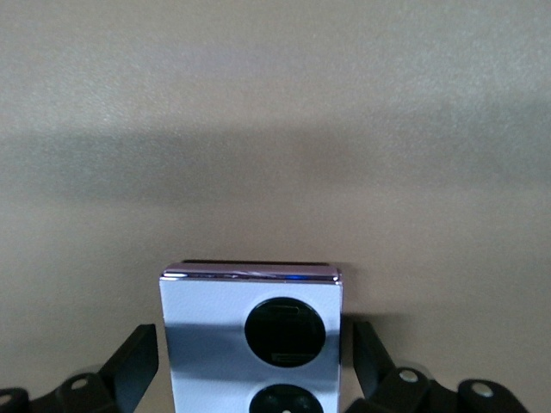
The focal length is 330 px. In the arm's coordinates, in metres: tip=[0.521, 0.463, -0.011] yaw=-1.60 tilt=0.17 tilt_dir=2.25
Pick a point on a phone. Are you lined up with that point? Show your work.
Phone: at (253, 326)
Spot straight below the gripper: (255, 329)
Error right in the picture ≈ 0.005 m
Error up in the picture ≈ 0.019 m
Picture right, in the arm's axes = (cos(yaw), sin(yaw)) = (cos(-1.60), sin(-1.60)) = (-0.029, -1.000)
Picture up, in the arm's axes = (-sin(yaw), cos(yaw)) = (1.000, -0.029)
Move = error right × picture right + error up × picture up = 0.005 × (-0.029, -1.000) + 0.019 × (1.000, -0.029) = (0.019, -0.006) m
Goal = tip + move = (0.521, 0.463) + (0.019, -0.006) = (0.540, 0.457) m
Length of the move = √(0.019² + (-0.006)²) = 0.01992 m
Lined up (within 0.02 m)? 0.01992 < 0.02, so yes
